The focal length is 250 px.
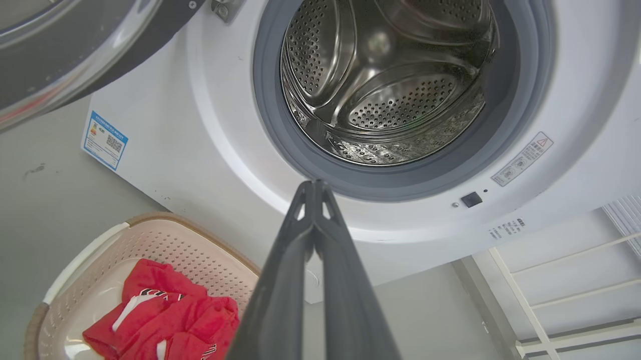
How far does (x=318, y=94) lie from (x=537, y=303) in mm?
1945

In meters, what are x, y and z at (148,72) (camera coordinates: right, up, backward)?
(-0.228, 0.136, -0.327)

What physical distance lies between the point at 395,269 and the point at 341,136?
16.29 inches

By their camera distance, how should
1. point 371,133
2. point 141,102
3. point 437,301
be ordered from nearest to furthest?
point 141,102 → point 371,133 → point 437,301

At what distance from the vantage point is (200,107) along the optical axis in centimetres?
34.7

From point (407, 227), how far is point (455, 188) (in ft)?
0.342

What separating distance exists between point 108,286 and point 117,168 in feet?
0.693

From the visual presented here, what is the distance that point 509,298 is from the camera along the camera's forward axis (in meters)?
1.619

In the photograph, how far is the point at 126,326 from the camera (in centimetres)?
32.8

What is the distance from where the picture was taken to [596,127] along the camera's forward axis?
0.265m

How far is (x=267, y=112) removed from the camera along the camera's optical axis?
13.87 inches

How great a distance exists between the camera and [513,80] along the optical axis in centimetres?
27.7

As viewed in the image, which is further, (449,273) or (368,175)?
(449,273)

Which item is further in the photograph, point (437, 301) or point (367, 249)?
point (437, 301)

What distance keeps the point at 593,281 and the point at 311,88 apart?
6.443ft

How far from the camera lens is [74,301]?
336 millimetres

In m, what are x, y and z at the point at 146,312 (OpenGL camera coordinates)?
(-0.243, -0.197, -0.343)

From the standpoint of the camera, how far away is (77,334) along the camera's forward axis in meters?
0.340

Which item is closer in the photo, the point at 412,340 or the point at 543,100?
the point at 543,100

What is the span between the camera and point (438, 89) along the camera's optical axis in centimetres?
66.7

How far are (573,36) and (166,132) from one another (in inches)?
20.49

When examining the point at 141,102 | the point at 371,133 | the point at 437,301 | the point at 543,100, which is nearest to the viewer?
the point at 543,100

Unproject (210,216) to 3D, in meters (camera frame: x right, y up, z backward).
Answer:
(-0.214, -0.086, -0.489)
